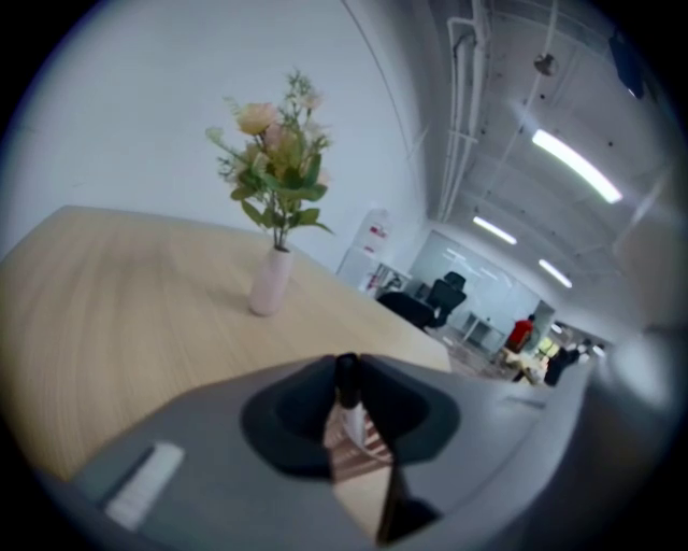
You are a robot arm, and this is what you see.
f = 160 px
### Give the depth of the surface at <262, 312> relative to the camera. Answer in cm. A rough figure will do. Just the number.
27

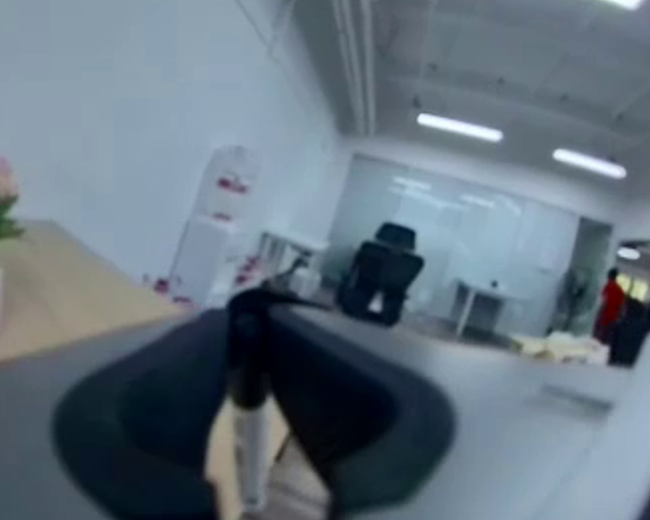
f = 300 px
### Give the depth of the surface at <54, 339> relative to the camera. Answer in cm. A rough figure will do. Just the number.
40

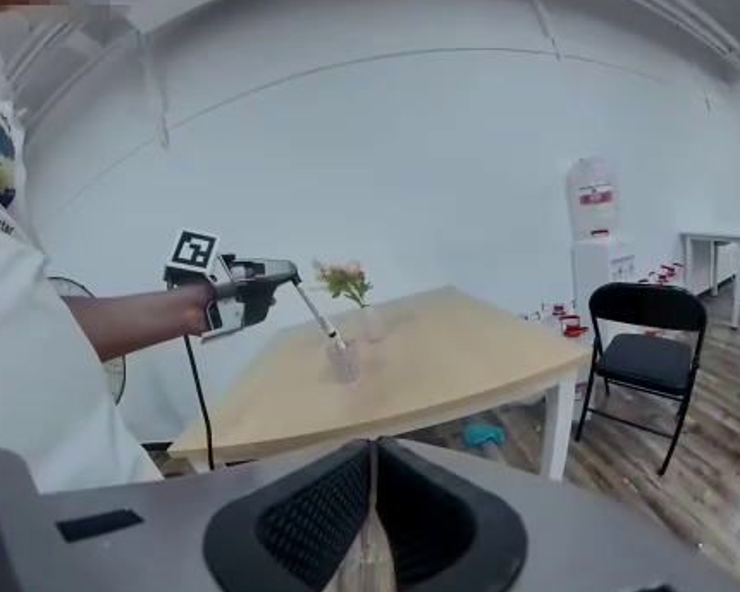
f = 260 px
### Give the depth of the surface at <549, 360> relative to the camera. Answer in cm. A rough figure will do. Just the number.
48

